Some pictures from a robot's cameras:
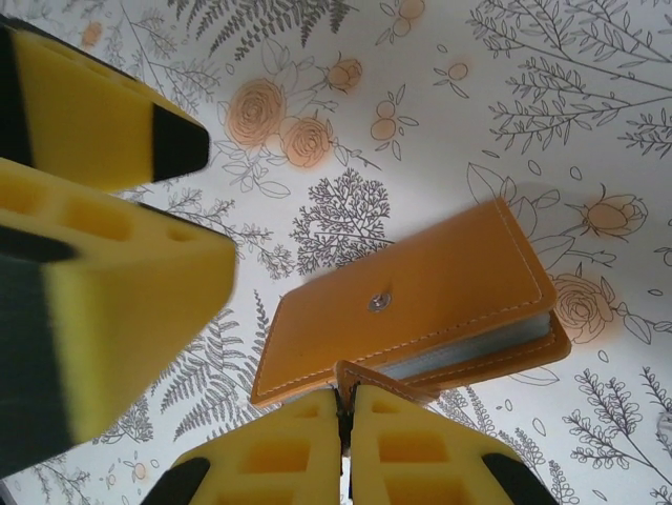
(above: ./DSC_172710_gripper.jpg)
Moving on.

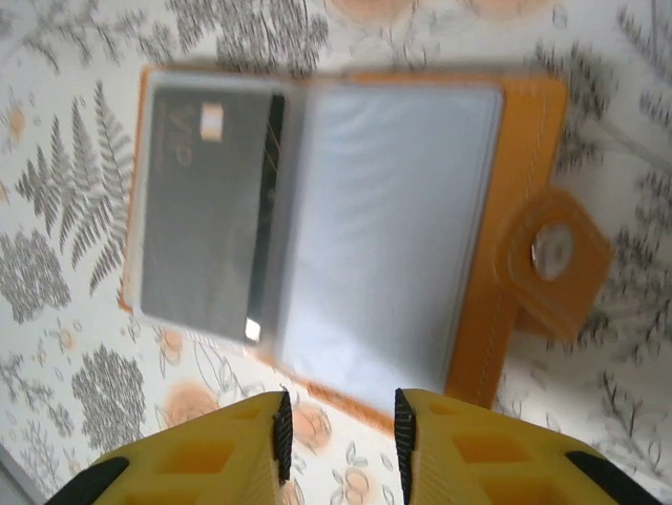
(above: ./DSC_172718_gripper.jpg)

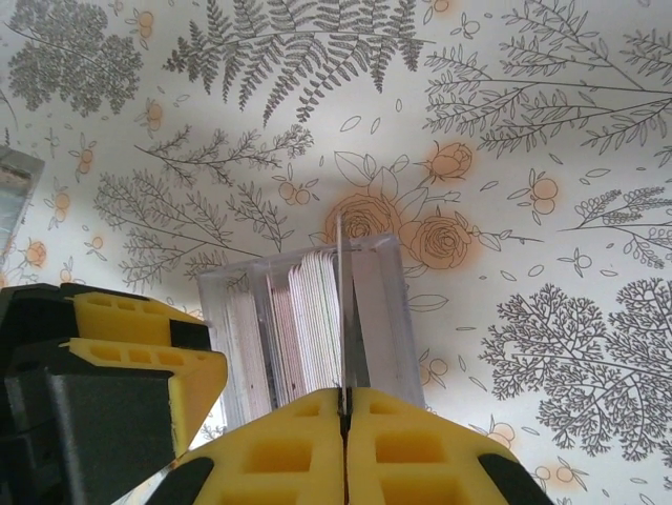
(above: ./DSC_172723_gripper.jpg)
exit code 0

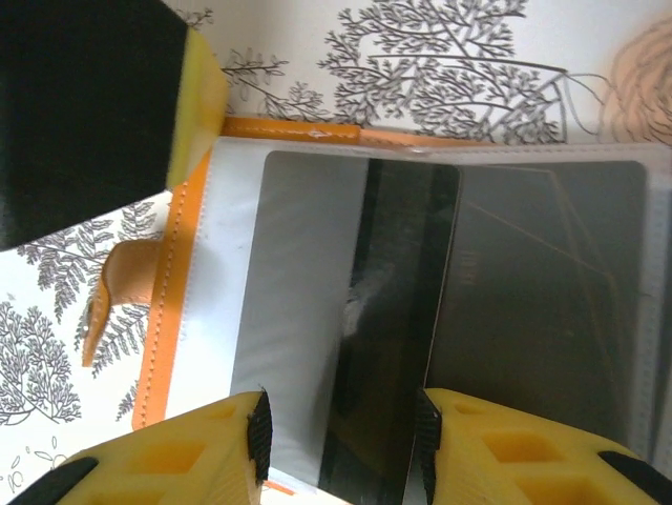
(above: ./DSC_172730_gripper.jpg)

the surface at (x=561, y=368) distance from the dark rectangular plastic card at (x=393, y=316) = 3.8cm
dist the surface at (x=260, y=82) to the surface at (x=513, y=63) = 7.1cm
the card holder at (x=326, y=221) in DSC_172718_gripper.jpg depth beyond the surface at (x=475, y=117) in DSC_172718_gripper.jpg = 2.7cm
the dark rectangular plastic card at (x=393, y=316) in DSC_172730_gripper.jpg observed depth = 10.2cm
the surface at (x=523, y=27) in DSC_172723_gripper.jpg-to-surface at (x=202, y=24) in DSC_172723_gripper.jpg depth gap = 5.5cm
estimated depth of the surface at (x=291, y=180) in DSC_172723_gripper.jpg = 22.7cm
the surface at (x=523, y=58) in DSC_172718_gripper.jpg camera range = 11.3cm
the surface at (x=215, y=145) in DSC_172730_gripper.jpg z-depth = 12.8cm
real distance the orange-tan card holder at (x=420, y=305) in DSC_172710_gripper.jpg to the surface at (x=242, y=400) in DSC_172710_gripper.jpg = 13.4cm
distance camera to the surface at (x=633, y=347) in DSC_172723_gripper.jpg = 17.7cm
